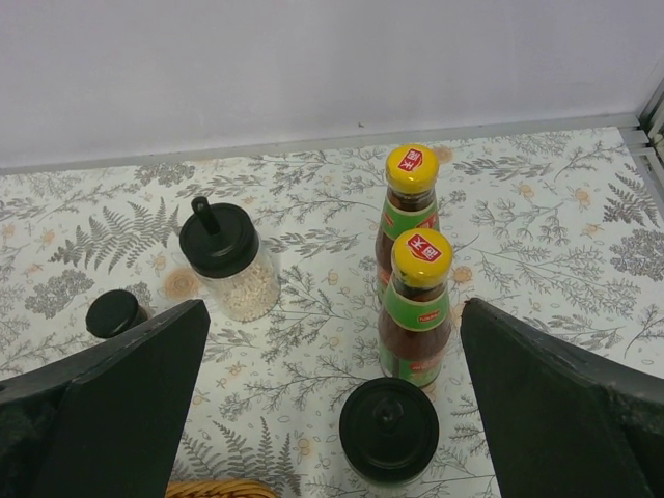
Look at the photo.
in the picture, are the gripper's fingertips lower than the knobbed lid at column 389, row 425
no
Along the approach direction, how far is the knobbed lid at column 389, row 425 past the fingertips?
12 mm
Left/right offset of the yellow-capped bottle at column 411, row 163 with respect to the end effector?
48 mm right
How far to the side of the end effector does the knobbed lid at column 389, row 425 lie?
34 mm right
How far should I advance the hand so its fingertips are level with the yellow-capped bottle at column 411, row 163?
140 mm
